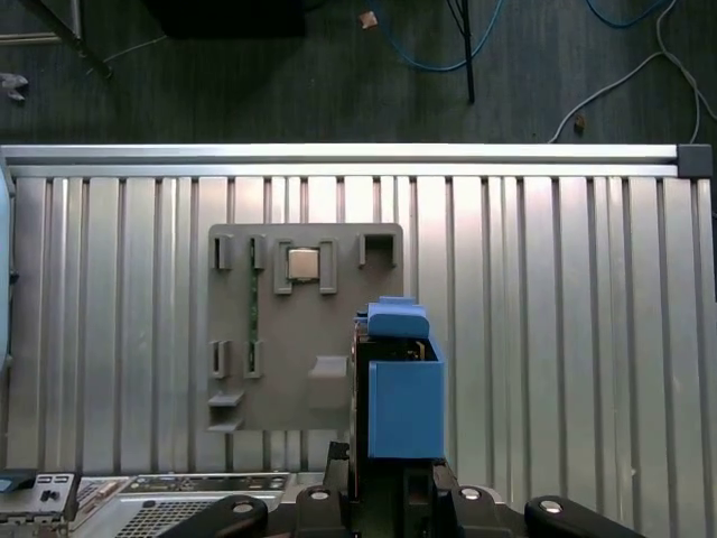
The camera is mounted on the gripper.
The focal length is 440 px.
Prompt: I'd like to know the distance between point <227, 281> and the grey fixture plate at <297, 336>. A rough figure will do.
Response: about 93 millimetres

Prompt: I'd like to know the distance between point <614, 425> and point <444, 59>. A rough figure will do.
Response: about 1180 millimetres

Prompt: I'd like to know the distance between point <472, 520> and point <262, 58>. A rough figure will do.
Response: about 1442 millimetres

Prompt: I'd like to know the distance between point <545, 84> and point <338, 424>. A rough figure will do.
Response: about 1287 millimetres

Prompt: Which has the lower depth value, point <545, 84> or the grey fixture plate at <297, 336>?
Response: the grey fixture plate at <297, 336>

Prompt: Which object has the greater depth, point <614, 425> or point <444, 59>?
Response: point <444, 59>

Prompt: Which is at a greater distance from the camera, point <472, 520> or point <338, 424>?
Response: point <338, 424>

